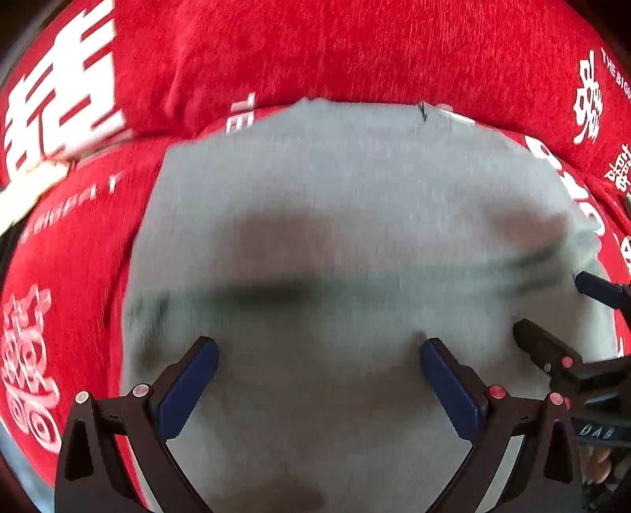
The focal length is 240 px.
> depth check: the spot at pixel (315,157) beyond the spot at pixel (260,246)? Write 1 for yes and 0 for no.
1
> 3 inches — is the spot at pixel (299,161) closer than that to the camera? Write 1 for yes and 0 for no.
0
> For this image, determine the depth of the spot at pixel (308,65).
~7.3 inches.
